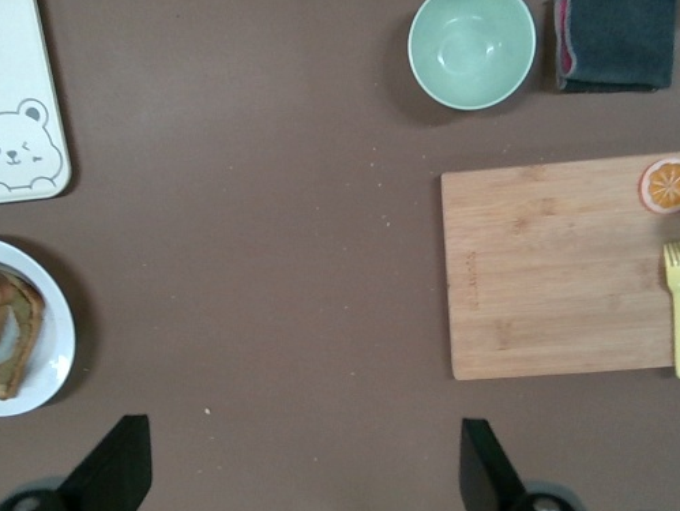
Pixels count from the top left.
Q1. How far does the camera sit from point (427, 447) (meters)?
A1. 0.646m

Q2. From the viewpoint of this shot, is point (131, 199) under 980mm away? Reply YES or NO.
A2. YES

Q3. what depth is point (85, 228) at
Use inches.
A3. 24.4in

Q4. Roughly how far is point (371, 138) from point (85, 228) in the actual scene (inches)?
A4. 13.8in

